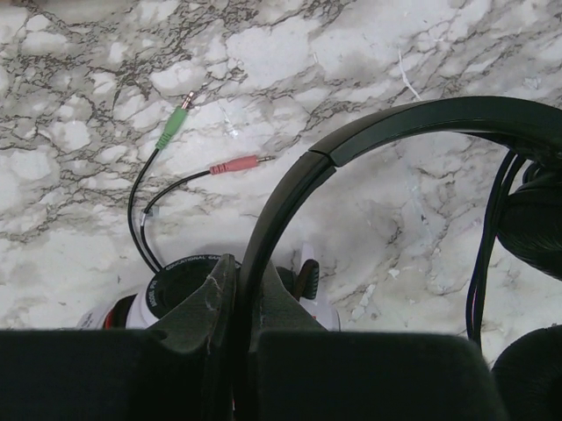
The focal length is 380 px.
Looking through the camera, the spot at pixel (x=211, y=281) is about 10.7 cm away.
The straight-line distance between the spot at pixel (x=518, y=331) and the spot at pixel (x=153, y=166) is 30.8 cm.
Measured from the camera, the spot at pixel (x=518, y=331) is 29.8 cm away.
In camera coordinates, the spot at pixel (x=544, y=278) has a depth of 28.9 cm.
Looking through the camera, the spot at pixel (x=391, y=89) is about 26.7 cm away.
